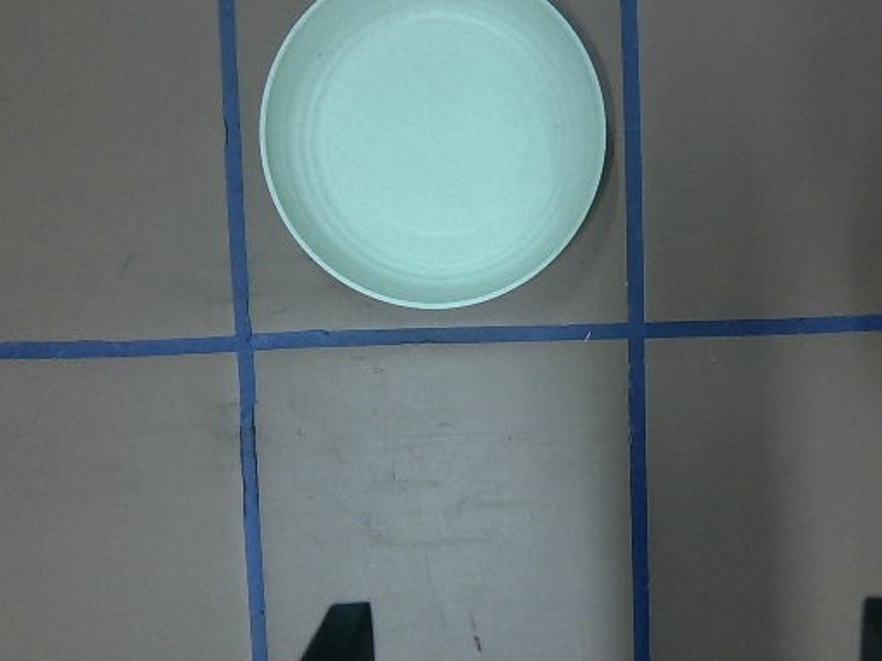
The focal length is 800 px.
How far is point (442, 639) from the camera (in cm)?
50.6
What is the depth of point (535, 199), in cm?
48.1
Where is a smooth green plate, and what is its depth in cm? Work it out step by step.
Pixel: (435, 121)
Endpoints: (261, 132), (604, 132)
Apparent size = 604 - 261 = 343 px
True size ≈ 19.9 cm
Depth = focal length * true size / apparent size = 800 * 19.9 / 343 = 46.4 cm
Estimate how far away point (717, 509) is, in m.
0.50
